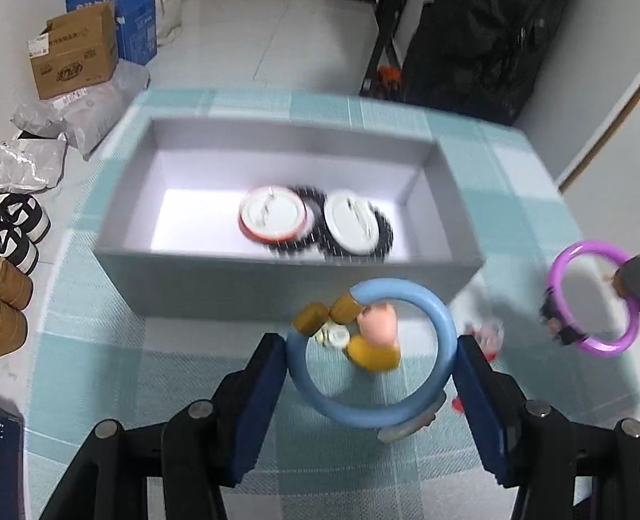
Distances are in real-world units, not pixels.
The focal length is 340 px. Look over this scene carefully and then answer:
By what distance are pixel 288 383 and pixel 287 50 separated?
4.683ft

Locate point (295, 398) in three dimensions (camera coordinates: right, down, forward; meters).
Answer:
(-0.014, 0.070, 0.164)

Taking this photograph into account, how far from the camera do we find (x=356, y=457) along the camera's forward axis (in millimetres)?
150

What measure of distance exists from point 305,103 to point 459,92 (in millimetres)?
283

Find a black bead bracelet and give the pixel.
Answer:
(386,236)

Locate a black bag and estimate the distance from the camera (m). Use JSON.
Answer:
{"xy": [495, 19], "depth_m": 0.329}

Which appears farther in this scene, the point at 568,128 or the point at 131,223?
the point at 568,128

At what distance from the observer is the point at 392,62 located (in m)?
1.174

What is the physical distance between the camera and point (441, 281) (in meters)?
0.158

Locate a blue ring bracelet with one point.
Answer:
[346, 413]

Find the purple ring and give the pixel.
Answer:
[590,250]

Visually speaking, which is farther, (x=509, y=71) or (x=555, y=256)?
(x=509, y=71)

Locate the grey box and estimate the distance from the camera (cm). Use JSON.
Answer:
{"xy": [285, 286], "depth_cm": 15.1}

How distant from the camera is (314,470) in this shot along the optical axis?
14.4 cm

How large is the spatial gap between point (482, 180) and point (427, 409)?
0.788ft

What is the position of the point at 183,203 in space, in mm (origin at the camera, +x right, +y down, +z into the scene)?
(-94, -38, 219)

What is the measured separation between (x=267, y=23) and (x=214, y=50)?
16.56 inches

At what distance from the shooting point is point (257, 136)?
7.65 inches

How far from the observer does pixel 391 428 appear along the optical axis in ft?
0.378

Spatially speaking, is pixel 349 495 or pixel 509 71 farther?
pixel 509 71

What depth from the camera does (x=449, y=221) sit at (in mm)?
183

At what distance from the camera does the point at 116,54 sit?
0.803 meters
